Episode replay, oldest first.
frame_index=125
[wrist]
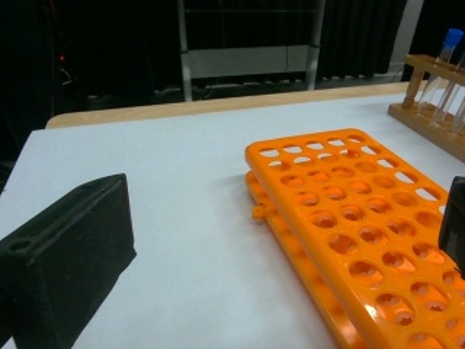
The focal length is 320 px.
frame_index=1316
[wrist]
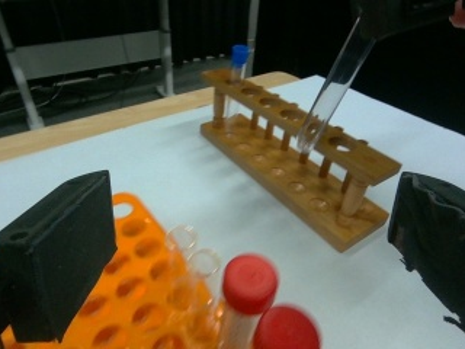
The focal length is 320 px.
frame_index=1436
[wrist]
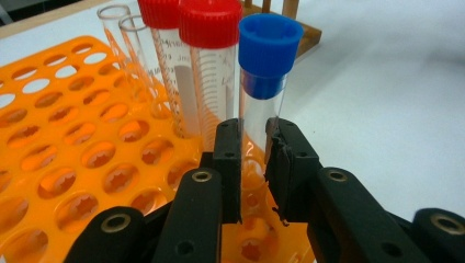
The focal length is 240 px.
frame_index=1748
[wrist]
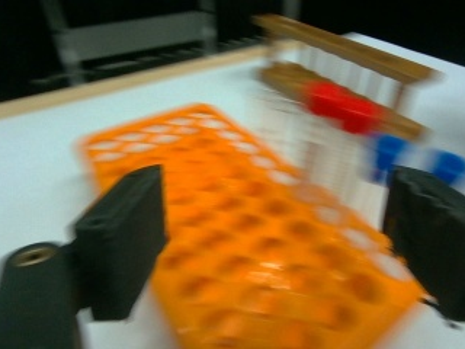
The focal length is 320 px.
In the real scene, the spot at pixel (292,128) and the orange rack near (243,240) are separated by 217 millimetres, point to point.
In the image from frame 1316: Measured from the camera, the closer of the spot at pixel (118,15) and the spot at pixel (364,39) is the spot at pixel (364,39).
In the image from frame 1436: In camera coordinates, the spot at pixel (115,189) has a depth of 115 millimetres.
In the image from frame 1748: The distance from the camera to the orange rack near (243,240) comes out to 179 millimetres.
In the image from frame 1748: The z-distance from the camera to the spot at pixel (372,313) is 144 millimetres.
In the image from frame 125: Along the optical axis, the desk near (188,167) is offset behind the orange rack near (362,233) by 145 millimetres.
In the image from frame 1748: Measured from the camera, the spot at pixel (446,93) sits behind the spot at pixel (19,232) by 179 millimetres.
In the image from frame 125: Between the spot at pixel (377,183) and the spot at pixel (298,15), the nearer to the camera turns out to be the spot at pixel (377,183).
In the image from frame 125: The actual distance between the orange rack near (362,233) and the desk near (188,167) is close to 199 millimetres.
